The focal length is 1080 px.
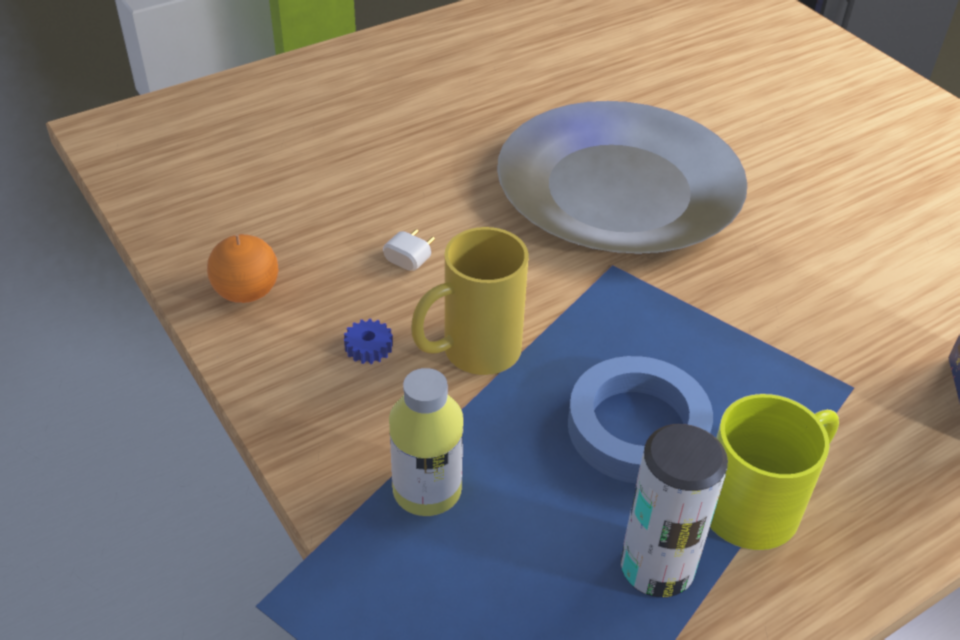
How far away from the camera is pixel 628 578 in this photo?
2.491 feet

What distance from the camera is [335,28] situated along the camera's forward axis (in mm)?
2302

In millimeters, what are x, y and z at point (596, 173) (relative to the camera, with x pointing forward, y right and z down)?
(1100, 119, -150)

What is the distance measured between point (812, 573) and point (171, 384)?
1.313 metres

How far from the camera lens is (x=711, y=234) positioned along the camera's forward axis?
1.005 metres

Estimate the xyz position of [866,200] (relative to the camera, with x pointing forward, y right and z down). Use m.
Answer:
(1.086, 0.390, -0.120)

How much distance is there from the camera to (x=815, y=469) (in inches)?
28.81

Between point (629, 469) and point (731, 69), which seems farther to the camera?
point (731, 69)

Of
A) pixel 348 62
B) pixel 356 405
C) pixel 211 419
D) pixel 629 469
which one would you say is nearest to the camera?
pixel 629 469

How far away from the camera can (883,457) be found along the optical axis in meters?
0.853

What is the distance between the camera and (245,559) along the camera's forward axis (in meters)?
1.600

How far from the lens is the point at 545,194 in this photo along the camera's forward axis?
107.0 centimetres

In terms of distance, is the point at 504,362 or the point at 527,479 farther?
the point at 504,362

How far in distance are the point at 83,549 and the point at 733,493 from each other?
1166 millimetres

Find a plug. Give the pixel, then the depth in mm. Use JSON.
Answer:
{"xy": [407, 250], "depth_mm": 981}

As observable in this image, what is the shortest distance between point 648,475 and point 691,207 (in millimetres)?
448

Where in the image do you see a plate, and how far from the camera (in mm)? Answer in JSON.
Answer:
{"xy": [622, 177], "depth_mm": 1096}

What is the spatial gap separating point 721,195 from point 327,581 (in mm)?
552

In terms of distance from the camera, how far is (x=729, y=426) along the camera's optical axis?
0.786 meters
